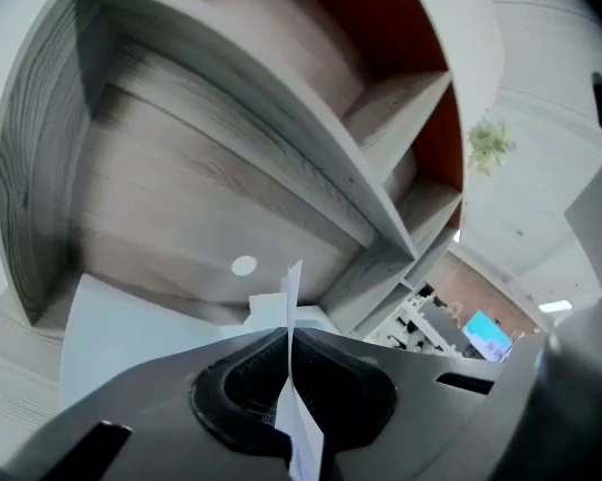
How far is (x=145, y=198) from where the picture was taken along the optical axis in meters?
0.168

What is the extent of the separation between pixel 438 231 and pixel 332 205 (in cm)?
28.2

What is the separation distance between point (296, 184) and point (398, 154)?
14.7 centimetres

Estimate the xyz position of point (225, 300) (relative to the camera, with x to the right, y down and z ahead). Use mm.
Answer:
(-163, 131, 329)

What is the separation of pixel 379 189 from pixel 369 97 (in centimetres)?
17.5

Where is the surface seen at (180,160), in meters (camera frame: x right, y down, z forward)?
(-0.148, -0.103, 0.169)

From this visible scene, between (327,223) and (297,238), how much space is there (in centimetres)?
7.1

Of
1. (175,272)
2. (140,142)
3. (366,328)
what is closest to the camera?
(140,142)

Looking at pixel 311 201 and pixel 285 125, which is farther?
pixel 311 201

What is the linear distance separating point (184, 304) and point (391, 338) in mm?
3597

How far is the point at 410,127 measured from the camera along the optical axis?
0.154 metres

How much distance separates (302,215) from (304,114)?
0.201m

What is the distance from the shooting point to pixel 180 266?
0.242 meters

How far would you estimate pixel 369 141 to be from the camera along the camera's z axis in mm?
187

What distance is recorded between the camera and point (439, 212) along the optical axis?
0.363 meters

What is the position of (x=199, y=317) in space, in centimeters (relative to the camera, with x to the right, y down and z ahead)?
(-18.7, 14.4, 26.3)

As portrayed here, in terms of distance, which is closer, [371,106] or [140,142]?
[140,142]

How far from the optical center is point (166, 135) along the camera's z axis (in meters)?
0.146

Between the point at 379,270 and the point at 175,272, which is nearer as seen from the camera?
the point at 175,272

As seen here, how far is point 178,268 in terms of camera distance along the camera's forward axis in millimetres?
241

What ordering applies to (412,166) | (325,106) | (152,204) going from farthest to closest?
1. (412,166)
2. (152,204)
3. (325,106)

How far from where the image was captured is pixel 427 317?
75.67 inches

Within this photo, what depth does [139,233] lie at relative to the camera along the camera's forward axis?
0.183 meters
